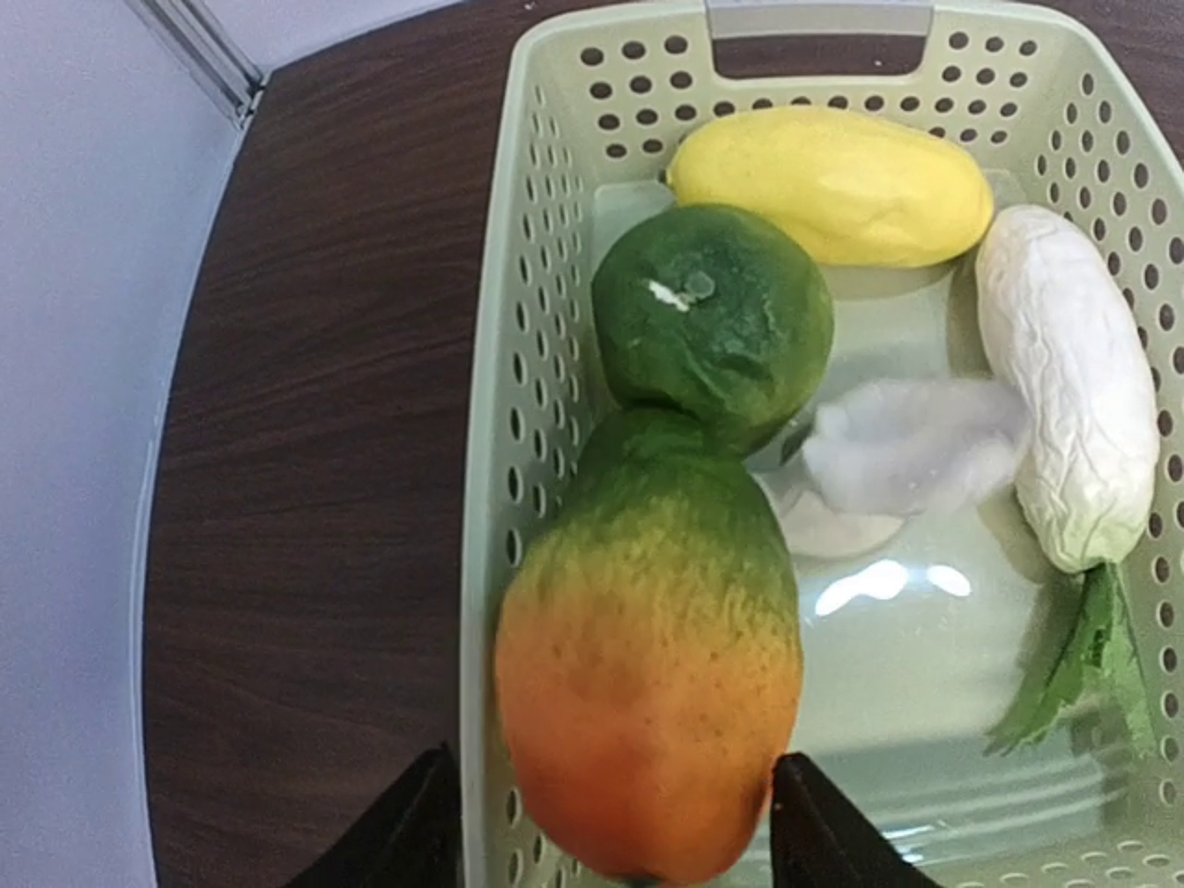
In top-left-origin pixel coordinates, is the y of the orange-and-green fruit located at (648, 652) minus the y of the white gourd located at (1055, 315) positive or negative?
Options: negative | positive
positive
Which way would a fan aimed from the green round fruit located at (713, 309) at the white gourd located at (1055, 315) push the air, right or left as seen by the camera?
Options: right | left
right
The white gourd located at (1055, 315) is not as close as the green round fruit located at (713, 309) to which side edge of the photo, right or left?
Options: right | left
left
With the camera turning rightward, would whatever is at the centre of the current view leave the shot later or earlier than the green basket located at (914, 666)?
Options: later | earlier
earlier
